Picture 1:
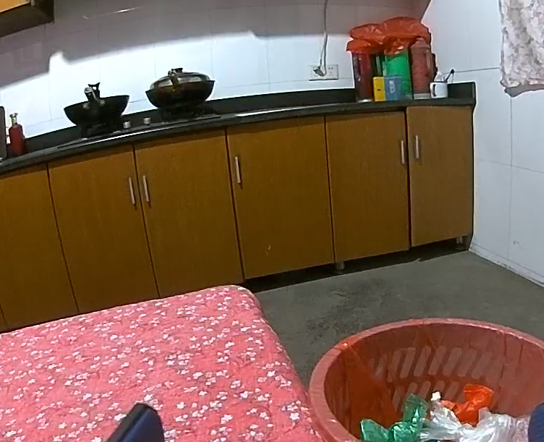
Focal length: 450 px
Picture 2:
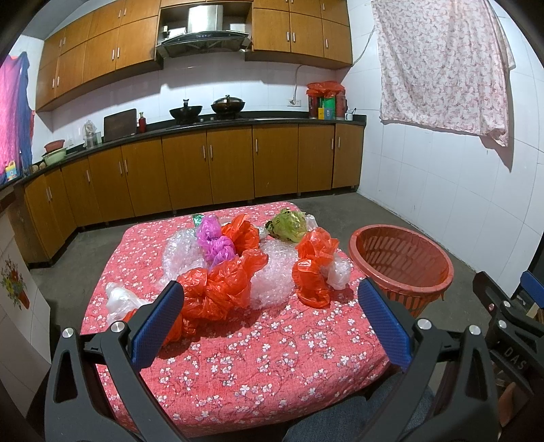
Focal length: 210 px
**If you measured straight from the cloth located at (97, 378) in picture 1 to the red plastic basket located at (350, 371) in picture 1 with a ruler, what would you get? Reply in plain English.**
The red plastic basket located at (350, 371) in picture 1 lies at a distance from the cloth located at (97, 378) in picture 1 of about 1.0 ft.

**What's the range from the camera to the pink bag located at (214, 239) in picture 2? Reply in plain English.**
The distance from the camera to the pink bag located at (214, 239) in picture 2 is 1.2 ft.

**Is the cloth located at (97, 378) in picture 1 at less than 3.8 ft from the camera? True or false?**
true

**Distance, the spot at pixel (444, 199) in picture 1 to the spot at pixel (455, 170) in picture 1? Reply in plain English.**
The vector from the spot at pixel (444, 199) in picture 1 to the spot at pixel (455, 170) in picture 1 has a length of 0.5 ft.

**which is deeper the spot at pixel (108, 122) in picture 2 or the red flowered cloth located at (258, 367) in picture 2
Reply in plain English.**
Comparing the red flowered cloth located at (258, 367) in picture 2 and the spot at pixel (108, 122) in picture 2, the more distant object is the spot at pixel (108, 122) in picture 2.

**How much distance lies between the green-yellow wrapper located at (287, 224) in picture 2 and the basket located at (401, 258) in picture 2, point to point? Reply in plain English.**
The direct distance between the green-yellow wrapper located at (287, 224) in picture 2 and the basket located at (401, 258) in picture 2 works out to 1.2 ft.

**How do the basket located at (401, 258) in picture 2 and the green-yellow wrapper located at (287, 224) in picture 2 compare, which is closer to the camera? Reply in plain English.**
Out of the basket located at (401, 258) in picture 2 and the green-yellow wrapper located at (287, 224) in picture 2, closest to the camera is the green-yellow wrapper.

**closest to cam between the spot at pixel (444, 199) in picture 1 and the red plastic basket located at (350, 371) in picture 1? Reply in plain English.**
Between the spot at pixel (444, 199) in picture 1 and the red plastic basket located at (350, 371) in picture 1, the one more in the foreground is the red plastic basket located at (350, 371) in picture 1.

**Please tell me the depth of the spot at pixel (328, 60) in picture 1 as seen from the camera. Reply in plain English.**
The image puts the spot at pixel (328, 60) in picture 1 at a depth of 7.6 ft.

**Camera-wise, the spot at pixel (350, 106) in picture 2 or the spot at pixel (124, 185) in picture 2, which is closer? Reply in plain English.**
Looking at the spot at pixel (350, 106) in picture 2 and the spot at pixel (124, 185) in picture 2, what sits nearer the lens is the spot at pixel (124, 185) in picture 2.

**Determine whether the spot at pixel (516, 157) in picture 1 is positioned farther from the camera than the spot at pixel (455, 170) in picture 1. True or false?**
false

